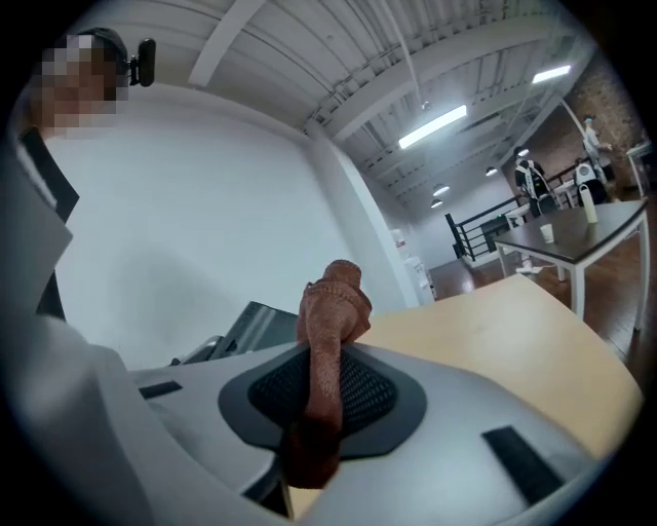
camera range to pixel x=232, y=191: 72 centimeters
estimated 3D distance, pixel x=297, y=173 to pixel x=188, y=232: 106 centimeters
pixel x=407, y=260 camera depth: 196 centimeters
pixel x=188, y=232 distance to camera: 50 centimeters
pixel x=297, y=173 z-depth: 126 centimeters
